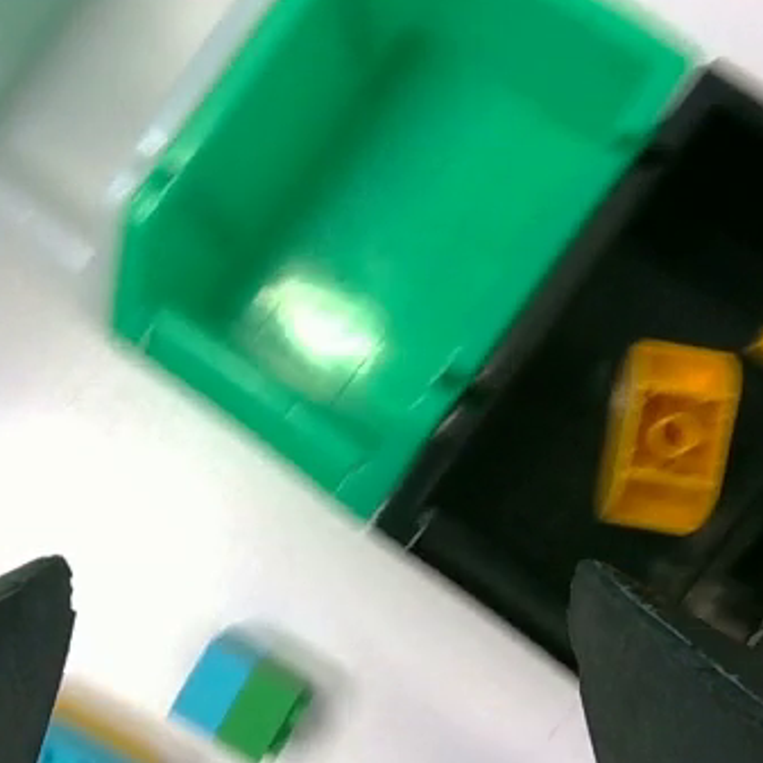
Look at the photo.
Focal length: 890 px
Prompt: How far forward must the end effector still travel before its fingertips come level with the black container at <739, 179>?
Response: 18 centimeters.

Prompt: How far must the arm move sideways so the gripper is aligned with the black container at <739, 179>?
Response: Right 13 centimeters.

